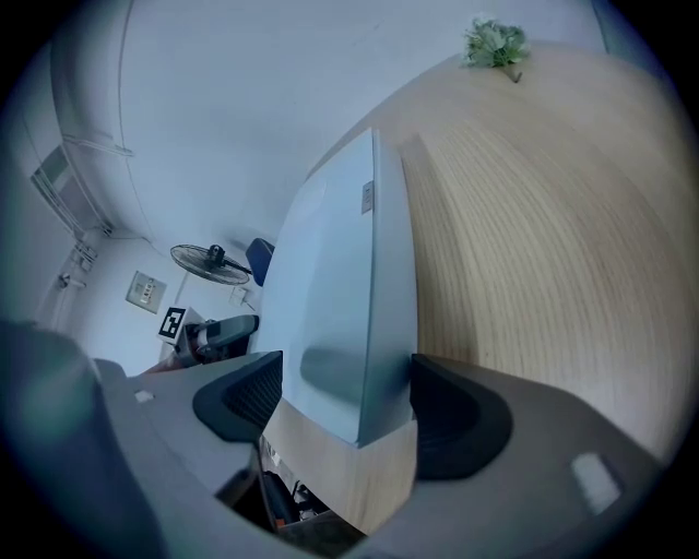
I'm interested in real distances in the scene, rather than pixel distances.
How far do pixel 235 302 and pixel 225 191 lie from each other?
8.291 feet

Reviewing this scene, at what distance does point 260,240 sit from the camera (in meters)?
0.852

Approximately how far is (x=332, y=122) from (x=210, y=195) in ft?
3.560

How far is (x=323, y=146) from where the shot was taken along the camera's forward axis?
677 millimetres

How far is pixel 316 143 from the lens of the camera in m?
0.664

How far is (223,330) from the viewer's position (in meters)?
0.187

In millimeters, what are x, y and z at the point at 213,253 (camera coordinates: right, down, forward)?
(-1385, -225, 1433)

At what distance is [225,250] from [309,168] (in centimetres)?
166.1

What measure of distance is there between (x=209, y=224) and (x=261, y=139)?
1.172m

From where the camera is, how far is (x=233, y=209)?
1120mm

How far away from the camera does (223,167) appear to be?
2.544 feet

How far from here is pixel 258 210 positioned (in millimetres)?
1126

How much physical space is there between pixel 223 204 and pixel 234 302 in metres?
2.361

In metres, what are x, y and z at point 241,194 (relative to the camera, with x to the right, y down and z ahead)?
(-0.745, -0.573, 0.987)

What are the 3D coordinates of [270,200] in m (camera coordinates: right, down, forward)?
(-0.533, -0.524, 1.031)

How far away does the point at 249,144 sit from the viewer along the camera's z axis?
0.660m

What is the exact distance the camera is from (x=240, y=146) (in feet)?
2.185
